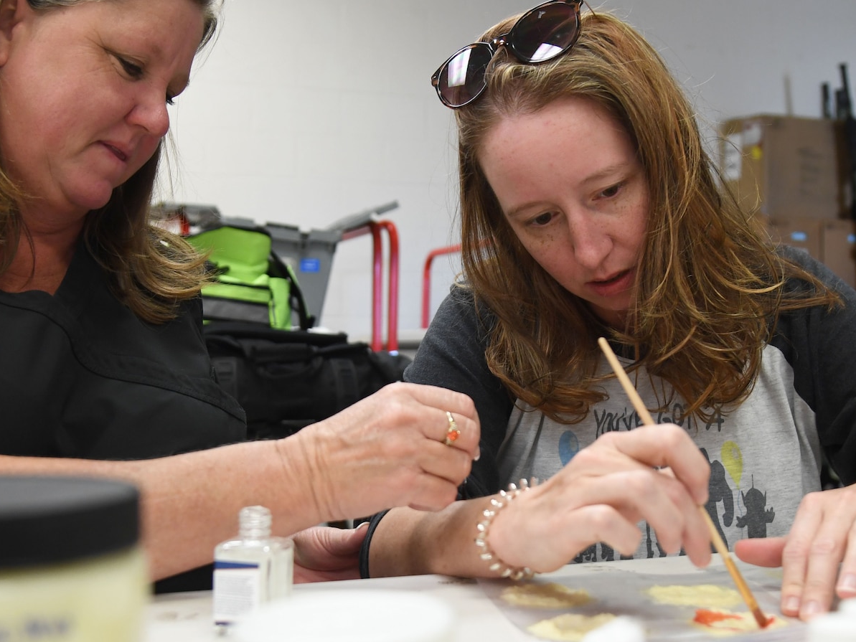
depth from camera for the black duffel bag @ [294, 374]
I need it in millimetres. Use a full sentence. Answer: The camera is separated from the black duffel bag @ [294, 374] by 1838 millimetres.
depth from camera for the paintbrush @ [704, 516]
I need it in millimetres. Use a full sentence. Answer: The camera is separated from the paintbrush @ [704, 516] by 664 millimetres.
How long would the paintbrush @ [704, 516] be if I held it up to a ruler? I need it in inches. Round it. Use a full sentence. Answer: In real life, the paintbrush @ [704, 516] is about 7 inches long.
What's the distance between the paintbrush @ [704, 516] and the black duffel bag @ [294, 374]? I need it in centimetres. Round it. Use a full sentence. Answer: Measured point to point, the paintbrush @ [704, 516] and the black duffel bag @ [294, 374] are 121 centimetres apart.
